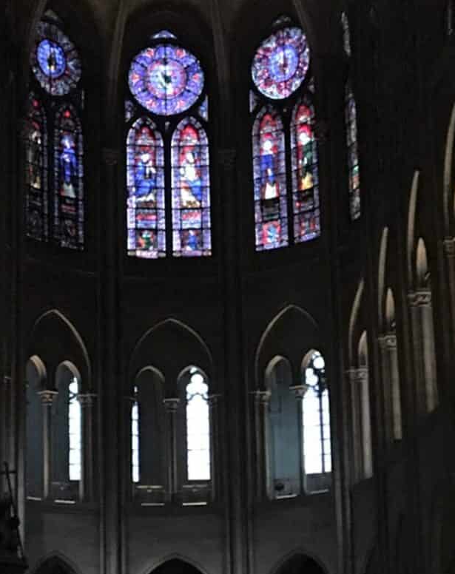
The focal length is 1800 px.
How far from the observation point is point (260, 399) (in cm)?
4857

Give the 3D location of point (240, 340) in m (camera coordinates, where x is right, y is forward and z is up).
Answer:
(0.36, 49.11, -1.46)

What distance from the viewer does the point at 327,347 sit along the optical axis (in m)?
47.0

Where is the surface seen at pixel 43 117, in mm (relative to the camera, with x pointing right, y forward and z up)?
(-5028, 49295, 4613)

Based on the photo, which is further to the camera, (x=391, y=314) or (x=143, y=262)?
(x=143, y=262)

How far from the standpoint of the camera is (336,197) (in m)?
47.3

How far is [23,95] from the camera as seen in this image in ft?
154

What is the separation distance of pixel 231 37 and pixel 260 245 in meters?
6.14

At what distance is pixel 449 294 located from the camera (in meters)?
35.7

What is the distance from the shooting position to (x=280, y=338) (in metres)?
49.1

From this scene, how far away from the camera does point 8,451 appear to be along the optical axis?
42626 millimetres

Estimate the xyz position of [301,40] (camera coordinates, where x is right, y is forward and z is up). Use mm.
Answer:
(2055, 50204, 6852)

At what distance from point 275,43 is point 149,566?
15.0m

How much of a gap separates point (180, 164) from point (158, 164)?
627 mm

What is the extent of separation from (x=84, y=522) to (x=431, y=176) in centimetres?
1555

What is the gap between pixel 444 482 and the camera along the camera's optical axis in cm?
3605

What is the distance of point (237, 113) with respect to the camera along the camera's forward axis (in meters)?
50.7

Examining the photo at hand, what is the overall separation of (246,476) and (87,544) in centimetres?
464

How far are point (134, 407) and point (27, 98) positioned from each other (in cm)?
886

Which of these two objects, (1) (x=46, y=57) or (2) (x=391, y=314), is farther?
(1) (x=46, y=57)
